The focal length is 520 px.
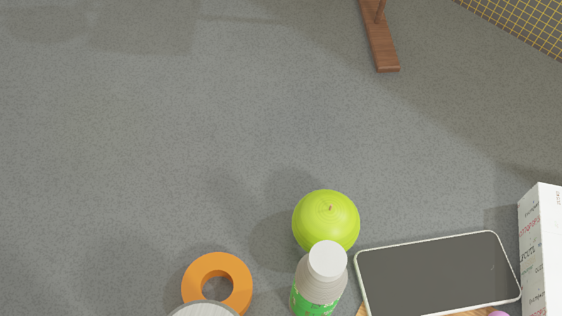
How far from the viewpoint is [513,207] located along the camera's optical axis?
0.587 metres

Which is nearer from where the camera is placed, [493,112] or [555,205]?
[555,205]

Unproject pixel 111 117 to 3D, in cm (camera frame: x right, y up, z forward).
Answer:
(-20.1, 4.8, 61.9)

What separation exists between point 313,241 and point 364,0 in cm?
38.7

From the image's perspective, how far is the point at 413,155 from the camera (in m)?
0.616

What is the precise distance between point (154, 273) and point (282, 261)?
13.0 cm

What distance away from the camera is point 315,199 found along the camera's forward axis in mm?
511

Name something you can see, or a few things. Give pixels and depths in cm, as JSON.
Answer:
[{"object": "bottle", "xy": [319, 280], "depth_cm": 41.6}, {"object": "phone", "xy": [436, 276], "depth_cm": 53.0}]

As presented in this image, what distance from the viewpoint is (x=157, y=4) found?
2.361ft

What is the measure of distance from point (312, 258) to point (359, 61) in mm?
354

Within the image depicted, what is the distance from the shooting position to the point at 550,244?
0.510 meters

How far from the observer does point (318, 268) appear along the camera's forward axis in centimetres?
40.4

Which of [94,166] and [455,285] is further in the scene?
[94,166]

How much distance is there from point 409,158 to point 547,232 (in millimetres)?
165

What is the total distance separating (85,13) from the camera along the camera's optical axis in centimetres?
70.4

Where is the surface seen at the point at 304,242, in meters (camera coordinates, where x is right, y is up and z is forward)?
(0.023, -0.083, 0.510)

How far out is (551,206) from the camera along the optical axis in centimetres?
53.2

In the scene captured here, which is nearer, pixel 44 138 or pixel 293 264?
pixel 293 264
